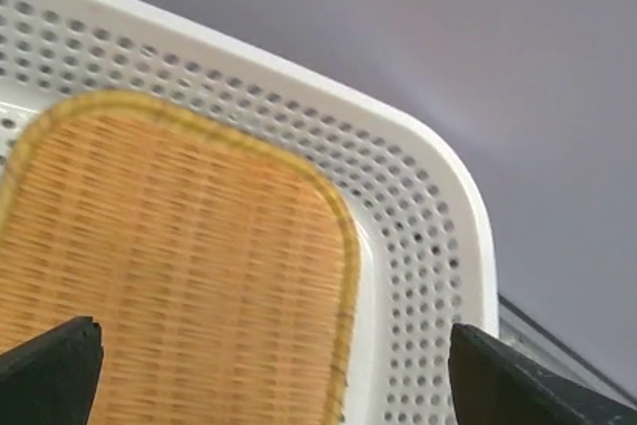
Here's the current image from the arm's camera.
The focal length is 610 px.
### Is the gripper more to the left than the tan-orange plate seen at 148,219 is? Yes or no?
No

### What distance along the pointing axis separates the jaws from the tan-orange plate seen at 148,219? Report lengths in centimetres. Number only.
13.3

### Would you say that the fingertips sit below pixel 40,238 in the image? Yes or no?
Yes

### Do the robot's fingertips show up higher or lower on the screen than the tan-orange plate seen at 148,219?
Lower

